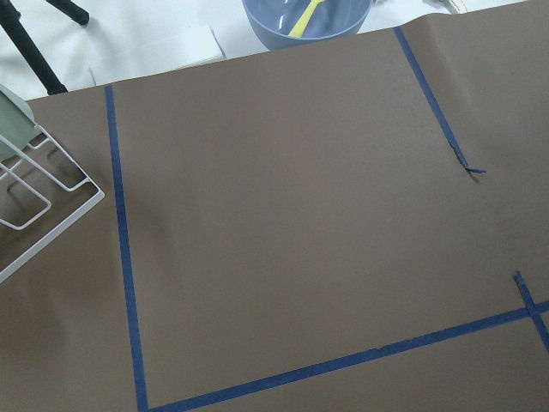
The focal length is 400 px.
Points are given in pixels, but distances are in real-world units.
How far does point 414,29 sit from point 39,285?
563mm

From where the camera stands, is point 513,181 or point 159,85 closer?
point 513,181

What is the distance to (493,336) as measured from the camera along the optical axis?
39.9 centimetres

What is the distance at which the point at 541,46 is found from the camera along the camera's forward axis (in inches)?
21.18

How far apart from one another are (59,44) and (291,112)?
456mm

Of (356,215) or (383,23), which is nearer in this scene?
(356,215)

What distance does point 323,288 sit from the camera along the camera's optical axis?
41.9 cm

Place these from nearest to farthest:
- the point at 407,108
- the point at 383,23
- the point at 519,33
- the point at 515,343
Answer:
1. the point at 515,343
2. the point at 407,108
3. the point at 519,33
4. the point at 383,23

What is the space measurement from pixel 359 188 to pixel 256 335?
0.200m

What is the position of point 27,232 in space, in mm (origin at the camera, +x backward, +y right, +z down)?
(-442, -275, 27)

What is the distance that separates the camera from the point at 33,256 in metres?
0.433

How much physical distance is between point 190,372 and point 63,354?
0.129m

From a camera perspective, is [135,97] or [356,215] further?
[135,97]

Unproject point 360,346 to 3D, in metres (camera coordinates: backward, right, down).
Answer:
(-0.397, 0.085, 0.137)

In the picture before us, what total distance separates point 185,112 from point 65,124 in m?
0.149

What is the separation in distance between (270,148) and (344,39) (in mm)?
197

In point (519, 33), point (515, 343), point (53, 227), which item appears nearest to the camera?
point (515, 343)

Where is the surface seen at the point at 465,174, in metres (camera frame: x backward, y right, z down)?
(-0.467, 0.223, -0.039)

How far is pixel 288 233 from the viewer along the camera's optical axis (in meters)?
0.442

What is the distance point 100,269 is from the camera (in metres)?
0.428

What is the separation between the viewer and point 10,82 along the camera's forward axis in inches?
25.45

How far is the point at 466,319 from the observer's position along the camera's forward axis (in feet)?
1.330

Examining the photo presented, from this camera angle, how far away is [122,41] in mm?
679
